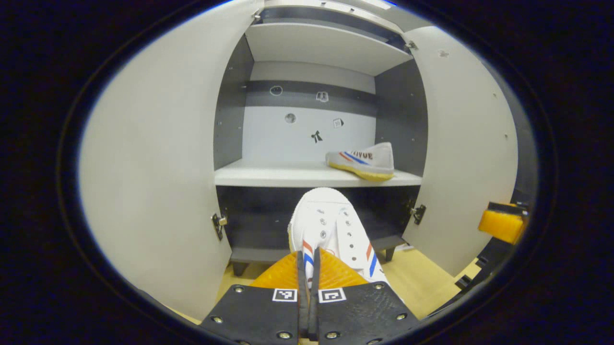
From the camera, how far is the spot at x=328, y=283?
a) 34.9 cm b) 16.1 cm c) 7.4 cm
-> c) 7.4 cm
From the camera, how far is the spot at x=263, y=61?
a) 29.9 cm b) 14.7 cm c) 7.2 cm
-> a) 29.9 cm
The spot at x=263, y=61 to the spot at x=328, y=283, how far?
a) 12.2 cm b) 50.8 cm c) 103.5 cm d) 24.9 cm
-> b) 50.8 cm
